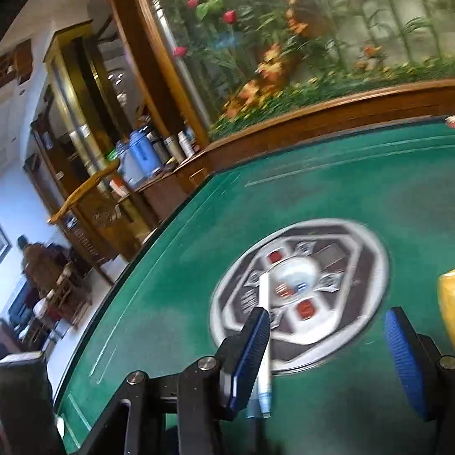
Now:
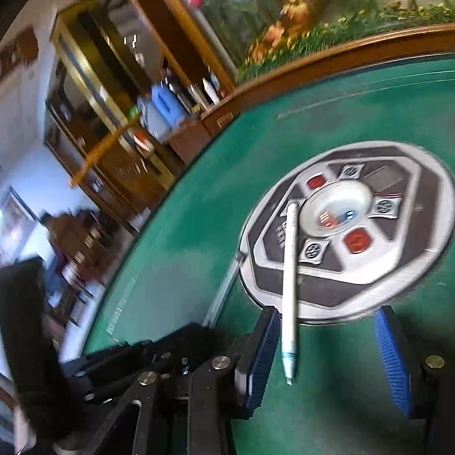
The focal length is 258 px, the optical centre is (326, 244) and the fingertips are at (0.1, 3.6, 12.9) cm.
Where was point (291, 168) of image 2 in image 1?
[256, 241]
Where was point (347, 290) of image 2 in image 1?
[296, 349]
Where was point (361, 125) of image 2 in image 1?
[317, 202]
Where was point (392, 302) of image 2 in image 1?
[330, 357]
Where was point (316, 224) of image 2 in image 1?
[274, 294]
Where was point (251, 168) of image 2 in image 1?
[221, 235]
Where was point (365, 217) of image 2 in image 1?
[313, 290]
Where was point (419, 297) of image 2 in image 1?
[351, 354]
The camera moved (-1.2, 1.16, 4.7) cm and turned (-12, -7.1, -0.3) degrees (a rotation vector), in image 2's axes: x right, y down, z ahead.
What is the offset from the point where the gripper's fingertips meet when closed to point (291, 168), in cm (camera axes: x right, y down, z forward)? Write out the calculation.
Match in image 1: (256, 241)
Lens distortion: too large to triangulate
Estimated depth ≈ 28.0 cm
Right of the camera ≈ -3.9 cm
Down from the camera ≈ -8.6 cm
From the fingertips = (right, down, depth) − fingertips = (-3.9, -8.6, 28.0) − (0.1, 3.6, 12.9) = (-4.0, -12.2, 15.1) cm
Would the fingertips close on that exact spot? no
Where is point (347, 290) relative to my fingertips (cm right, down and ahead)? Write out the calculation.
Match in image 1: (296, 349)
Lens distortion: too large to triangulate
Estimated depth ≈ 15.7 cm
Right of the camera = (x − centre x) × depth ÷ focal length = (347 − 326) × 15.7 ÷ 258 = 1.3 cm
Down from the camera = (y − centre y) × depth ÷ focal length = (290 − 244) × 15.7 ÷ 258 = 2.8 cm
From the fingertips = (right, down, depth) − fingertips = (1.3, 2.8, 15.7) − (0.1, 3.6, 12.9) = (1.2, -0.8, 2.8) cm
Would the fingertips close on that exact spot? no
